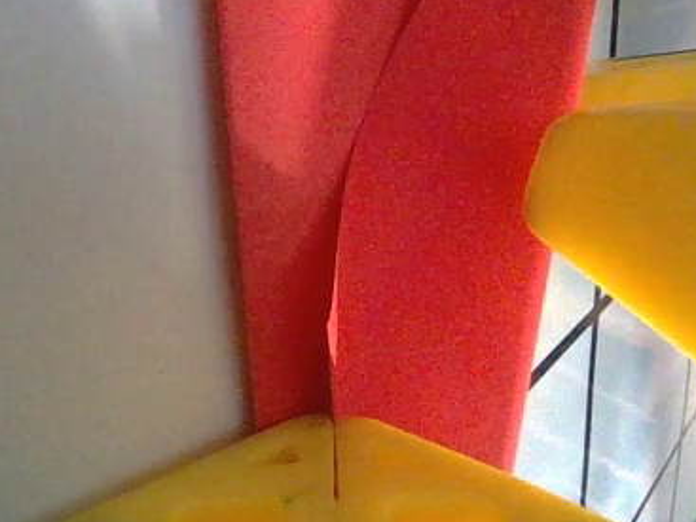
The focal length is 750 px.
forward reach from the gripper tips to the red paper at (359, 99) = 1.5 cm.
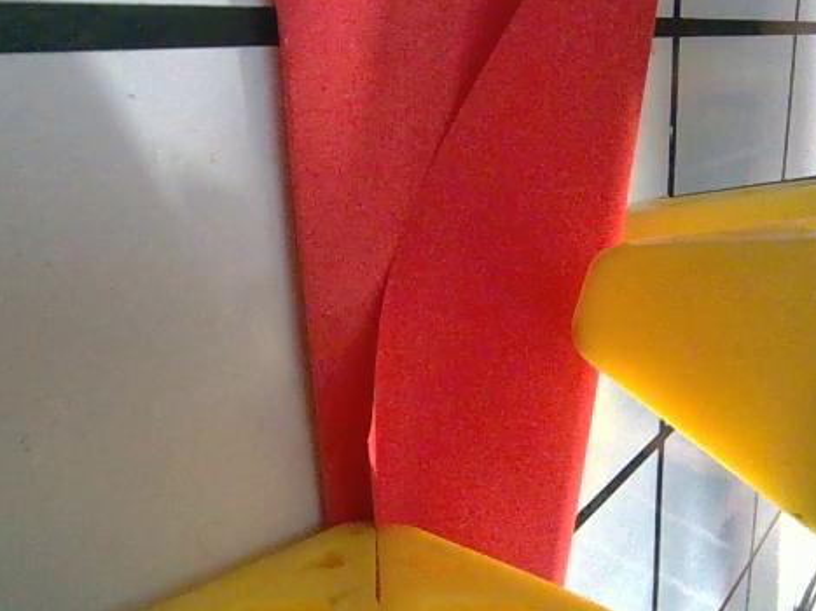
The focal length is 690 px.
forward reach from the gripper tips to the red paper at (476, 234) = 2.0 cm.
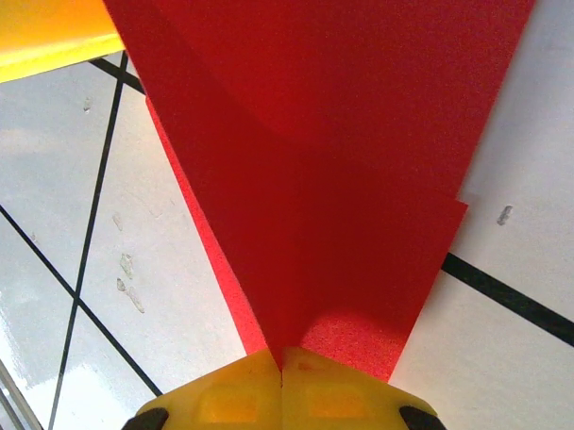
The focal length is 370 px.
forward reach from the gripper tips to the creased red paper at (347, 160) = 1.5 cm.
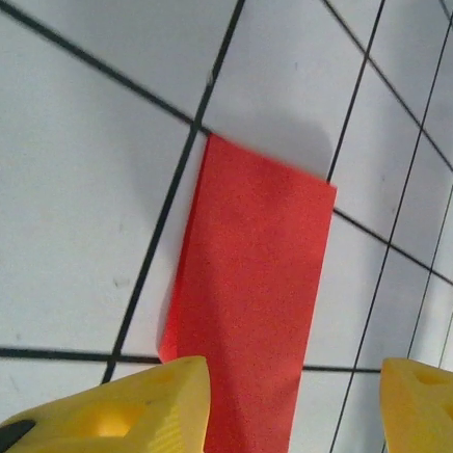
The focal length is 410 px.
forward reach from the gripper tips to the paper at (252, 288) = 10.7 cm.
